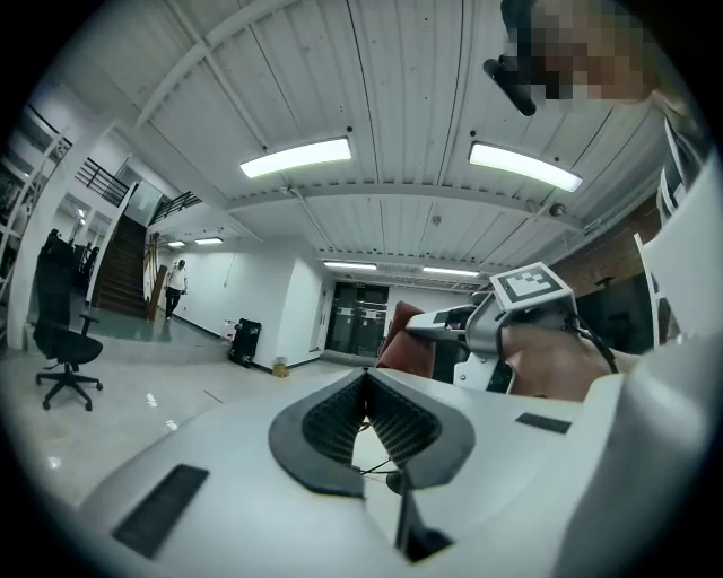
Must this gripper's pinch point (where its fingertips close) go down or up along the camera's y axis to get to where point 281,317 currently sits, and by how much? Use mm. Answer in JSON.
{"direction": "down", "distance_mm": 550}

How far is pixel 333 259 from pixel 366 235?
3.740 ft

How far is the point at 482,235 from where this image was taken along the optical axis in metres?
2.518

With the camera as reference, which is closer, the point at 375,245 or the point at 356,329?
the point at 375,245

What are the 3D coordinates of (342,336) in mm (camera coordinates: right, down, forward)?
(-597, 1579, 5117)

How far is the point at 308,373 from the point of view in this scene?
10.899 feet

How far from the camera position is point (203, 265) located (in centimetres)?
368.2

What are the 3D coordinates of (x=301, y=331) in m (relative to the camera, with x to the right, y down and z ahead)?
(-1.408, 1.046, 3.727)

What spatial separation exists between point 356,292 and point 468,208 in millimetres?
3978

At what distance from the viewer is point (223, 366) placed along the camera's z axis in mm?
2342

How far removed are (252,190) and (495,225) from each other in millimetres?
3892

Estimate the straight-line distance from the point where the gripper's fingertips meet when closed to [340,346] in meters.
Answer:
5.302

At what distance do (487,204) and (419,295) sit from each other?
3.620m

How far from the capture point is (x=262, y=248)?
3531 millimetres

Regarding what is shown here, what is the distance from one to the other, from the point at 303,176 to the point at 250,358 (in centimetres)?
325.4

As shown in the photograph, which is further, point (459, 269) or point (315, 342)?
point (315, 342)

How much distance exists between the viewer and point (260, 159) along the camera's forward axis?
4.145ft

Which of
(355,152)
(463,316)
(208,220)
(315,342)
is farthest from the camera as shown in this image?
(315,342)

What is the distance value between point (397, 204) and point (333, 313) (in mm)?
3921

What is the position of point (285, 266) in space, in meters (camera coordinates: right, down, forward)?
(-1.588, -0.397, 3.326)

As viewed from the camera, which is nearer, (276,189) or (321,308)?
(276,189)

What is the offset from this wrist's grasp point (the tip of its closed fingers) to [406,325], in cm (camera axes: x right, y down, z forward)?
(5.9, 0.7, 14.1)

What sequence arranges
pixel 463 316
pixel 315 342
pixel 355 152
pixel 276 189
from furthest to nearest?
pixel 315 342 > pixel 276 189 > pixel 355 152 > pixel 463 316

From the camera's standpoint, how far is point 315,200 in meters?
2.187

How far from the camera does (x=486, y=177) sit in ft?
4.975

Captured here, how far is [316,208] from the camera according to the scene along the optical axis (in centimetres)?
260.6

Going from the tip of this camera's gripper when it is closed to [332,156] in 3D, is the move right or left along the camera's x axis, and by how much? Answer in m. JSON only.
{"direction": "left", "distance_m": 0.262}
